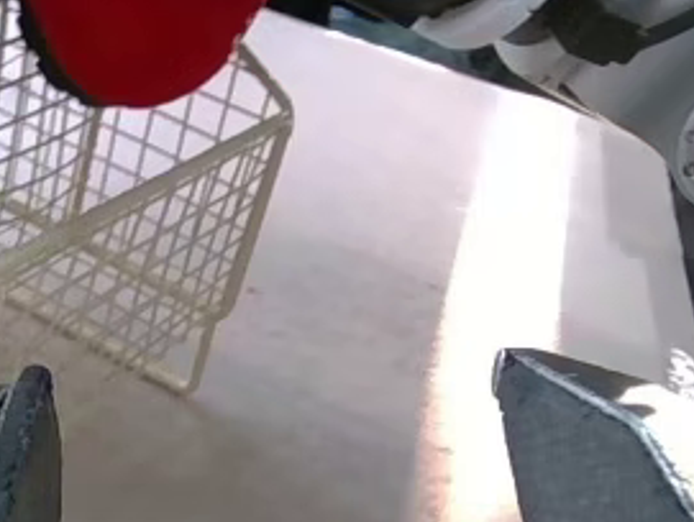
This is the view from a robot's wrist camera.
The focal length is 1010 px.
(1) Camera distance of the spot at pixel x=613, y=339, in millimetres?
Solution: ~499 mm.
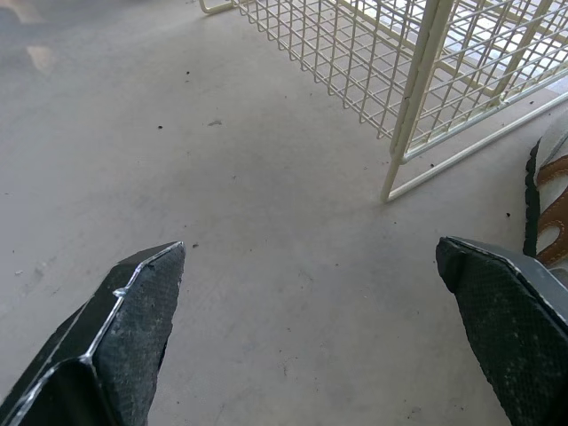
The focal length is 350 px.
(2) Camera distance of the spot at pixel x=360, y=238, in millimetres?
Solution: ~154 mm.
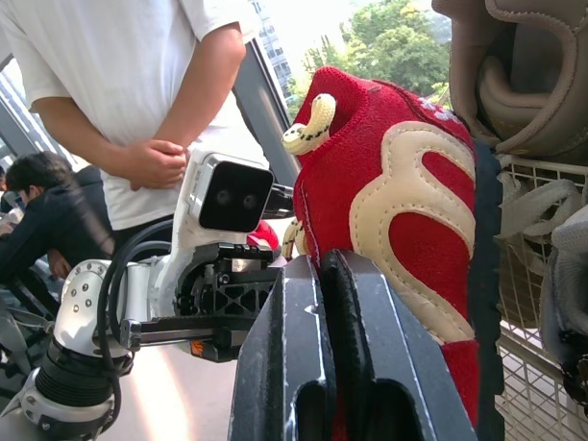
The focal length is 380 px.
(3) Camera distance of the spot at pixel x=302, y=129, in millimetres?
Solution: ~116 mm.
